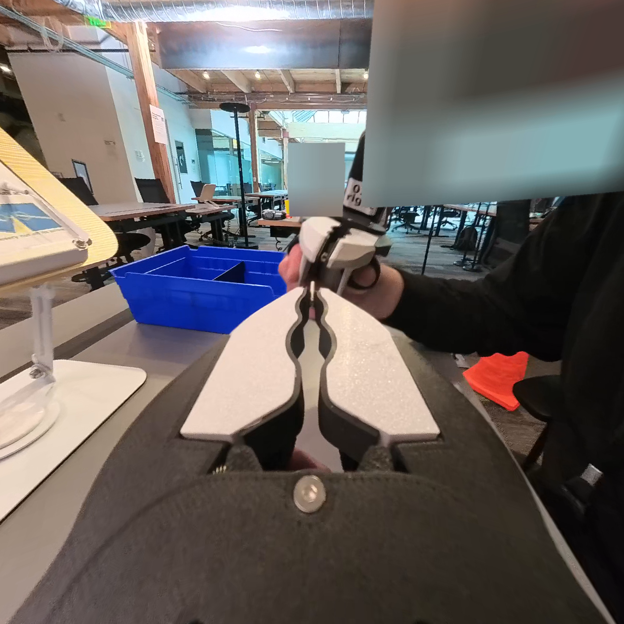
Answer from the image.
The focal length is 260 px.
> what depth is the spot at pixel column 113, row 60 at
~471 centimetres
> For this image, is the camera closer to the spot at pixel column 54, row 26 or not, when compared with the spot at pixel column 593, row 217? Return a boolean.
false
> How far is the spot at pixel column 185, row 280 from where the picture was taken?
~41 centimetres
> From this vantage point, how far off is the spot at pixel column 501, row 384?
~139 centimetres
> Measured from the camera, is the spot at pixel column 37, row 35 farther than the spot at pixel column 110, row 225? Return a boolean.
true
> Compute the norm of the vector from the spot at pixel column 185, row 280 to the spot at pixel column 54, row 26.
~645 centimetres
